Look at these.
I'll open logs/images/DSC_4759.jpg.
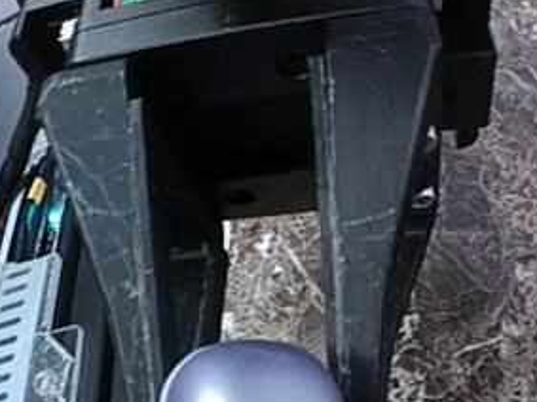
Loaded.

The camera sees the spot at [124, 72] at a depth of 11.5 centimeters.
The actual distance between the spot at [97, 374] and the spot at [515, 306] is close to 18.1 centimeters.
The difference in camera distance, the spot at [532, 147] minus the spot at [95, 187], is 17.0 centimeters.
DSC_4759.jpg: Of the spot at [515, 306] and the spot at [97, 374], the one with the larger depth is the spot at [97, 374].
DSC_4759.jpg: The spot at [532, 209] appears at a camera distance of 25.9 centimeters.
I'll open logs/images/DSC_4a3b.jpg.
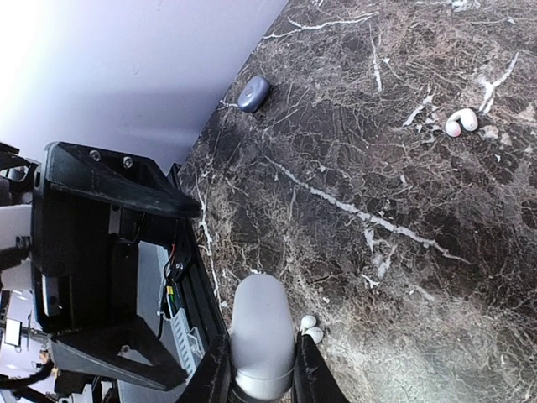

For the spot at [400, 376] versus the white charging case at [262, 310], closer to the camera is the white charging case at [262, 310].
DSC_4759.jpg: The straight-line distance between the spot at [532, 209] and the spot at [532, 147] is 3.7 centimeters.
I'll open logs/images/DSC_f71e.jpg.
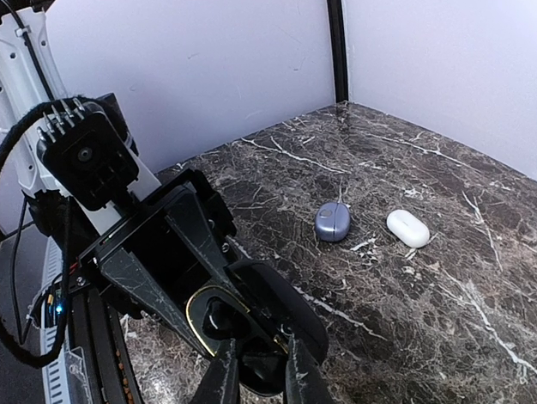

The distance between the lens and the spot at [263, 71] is 69.0 centimeters.
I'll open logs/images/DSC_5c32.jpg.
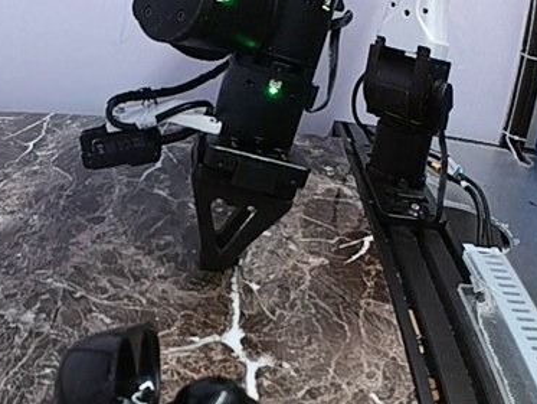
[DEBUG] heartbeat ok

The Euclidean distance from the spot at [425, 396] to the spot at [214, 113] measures 21.8 centimeters.
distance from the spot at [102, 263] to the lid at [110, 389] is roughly 29.4 centimeters
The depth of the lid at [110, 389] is 7.1 centimeters.
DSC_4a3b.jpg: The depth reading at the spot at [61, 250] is 12.5 centimeters.
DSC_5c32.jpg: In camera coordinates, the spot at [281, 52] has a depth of 28.3 centimeters.
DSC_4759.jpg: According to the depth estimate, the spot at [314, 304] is 26.5 centimeters from the camera.
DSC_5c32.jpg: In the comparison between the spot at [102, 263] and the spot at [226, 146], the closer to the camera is the spot at [226, 146].
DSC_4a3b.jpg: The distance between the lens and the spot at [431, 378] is 14.6 centimeters.
